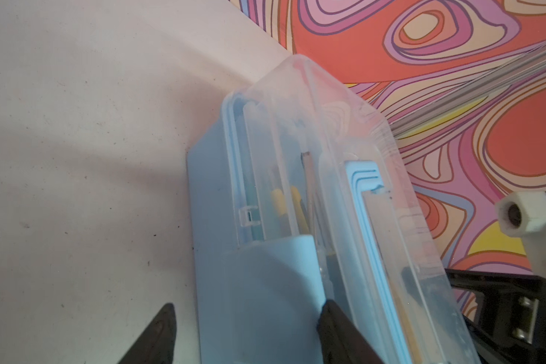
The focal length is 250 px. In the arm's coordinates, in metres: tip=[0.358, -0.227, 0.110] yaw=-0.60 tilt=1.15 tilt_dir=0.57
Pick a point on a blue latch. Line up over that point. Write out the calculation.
Blue latch: at (270, 296)
Going straight down, the gripper lands at: (142, 326)
Offset right in the image ~ 0.014 m
Offset up in the image ~ 0.008 m
Image right, in the arm's axes = (cos(yaw), sin(yaw)) = (cos(-0.60), sin(-0.60)) = (0.825, -0.565)
Image up, in the arm's axes = (-sin(yaw), cos(yaw)) = (0.565, 0.825)
Move = offset right * image right + offset up * image up = 0.014 * (0.825, -0.565) + 0.008 * (0.565, 0.825) = (0.016, -0.001) m
New position = tip + move = (0.358, -0.227) + (0.016, -0.001) = (0.374, -0.228) m
Distance to move = sqrt(0.016**2 + (-0.001)**2) = 0.016 m
Lined up already (within 0.02 m)? 0.016 < 0.02, so yes
